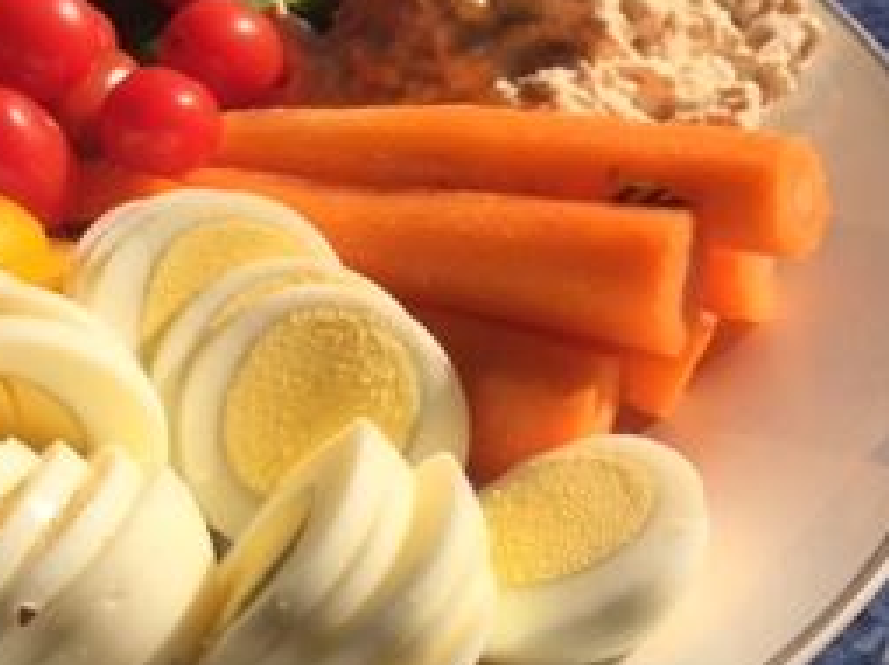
quick q: the spot at pixel (x=841, y=488) farther from cam than the spot at pixel (x=92, y=57)? Write 1 for yes and 0 for no. Answer: 0
is the carrot stick at pixel (x=551, y=162) further away than 0.4m from cam
Write 1 for yes and 0 for no. Answer: 1
From where this photo was taken, how far away is the spot at pixel (x=400, y=589)? Answer: ~0.517m
